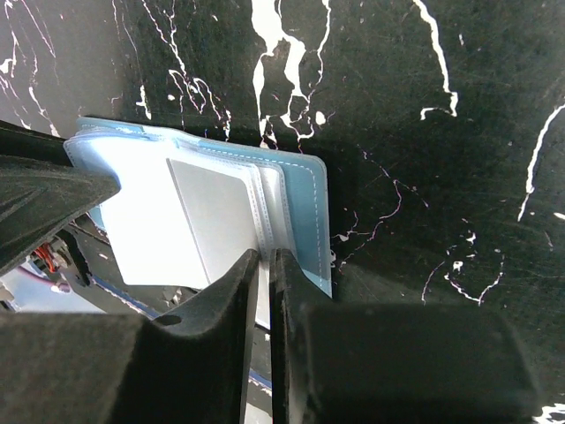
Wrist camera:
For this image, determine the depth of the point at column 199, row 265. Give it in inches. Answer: The point at column 199, row 265 is at a depth of 7.8 in.
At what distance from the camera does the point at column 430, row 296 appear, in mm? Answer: The estimated depth of the point at column 430, row 296 from the camera is 140 mm.
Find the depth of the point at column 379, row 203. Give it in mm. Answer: The point at column 379, row 203 is at a depth of 129 mm.
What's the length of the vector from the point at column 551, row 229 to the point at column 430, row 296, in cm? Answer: In the real scene, the point at column 551, row 229 and the point at column 430, row 296 are separated by 5.1 cm, point to point.
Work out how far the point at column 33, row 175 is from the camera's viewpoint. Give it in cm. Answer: The range from the camera to the point at column 33, row 175 is 15.4 cm.
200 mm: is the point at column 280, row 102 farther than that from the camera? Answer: No.
